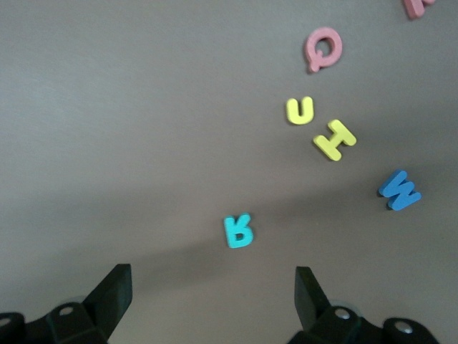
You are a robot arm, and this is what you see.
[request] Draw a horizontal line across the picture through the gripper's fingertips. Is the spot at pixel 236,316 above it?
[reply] no
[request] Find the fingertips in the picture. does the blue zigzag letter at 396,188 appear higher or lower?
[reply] higher
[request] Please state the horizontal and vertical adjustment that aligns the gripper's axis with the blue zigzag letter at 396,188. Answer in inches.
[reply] right 7.1, then up 1.5
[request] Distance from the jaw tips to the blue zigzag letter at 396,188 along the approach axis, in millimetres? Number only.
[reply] 121
